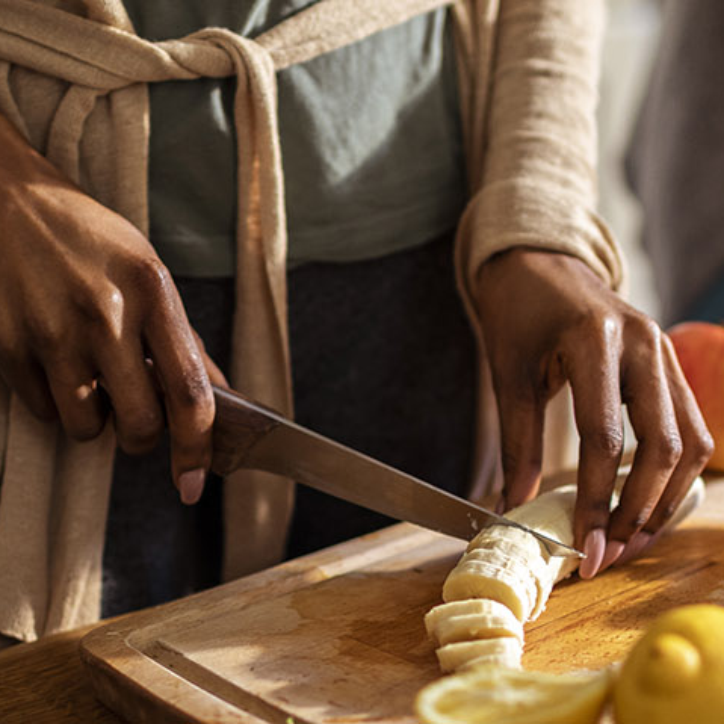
Prompt: Work out how far the knife is from the camera's viewpoint. Answer in a sentence.
Response: I'd estimate 914 millimeters.

Prompt: If I'm looking through this camera, how far away is the point at (395, 102)? Tell me briefly.
Response: About 1005 millimeters.

Prompt: How much distance separates the camera from the point at (177, 76)? Tell me briefly.
Response: 923 millimeters.

Prompt: Give the depth of the point at (396, 360) relative to the camera. Tell me briefly.
Response: Around 1043 millimeters.

Prompt: Using depth, how far is the knife seen at (343, 472) from the point at (177, 76)? Tell me briefly.
Response: Close to 202 millimeters.

Prompt: How far is the point at (340, 292) from where the picture was taken? Answer in a sentence.
Response: The depth is 1010 millimeters.

Prompt: Between the point at (396, 360) and the point at (340, 292), how far is it? Tell me briefly.
Response: 55 millimeters

